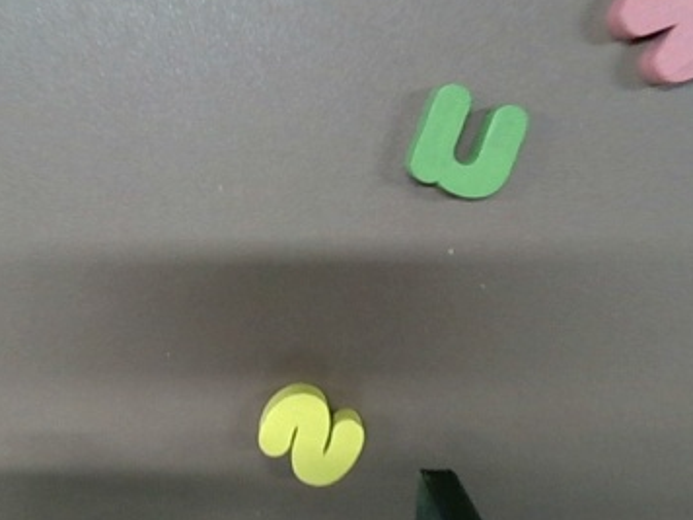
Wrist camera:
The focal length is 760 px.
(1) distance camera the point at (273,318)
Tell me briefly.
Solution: Roughly 7.5 inches from the viewpoint.
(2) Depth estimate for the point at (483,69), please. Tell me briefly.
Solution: It's roughly 7.4 inches from the lens.
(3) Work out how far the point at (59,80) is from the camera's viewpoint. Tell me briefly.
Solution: Roughly 6.8 inches.
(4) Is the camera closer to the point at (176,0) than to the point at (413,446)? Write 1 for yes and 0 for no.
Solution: 1
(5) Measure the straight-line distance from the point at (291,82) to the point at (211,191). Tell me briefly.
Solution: I'd say 1.3 inches.
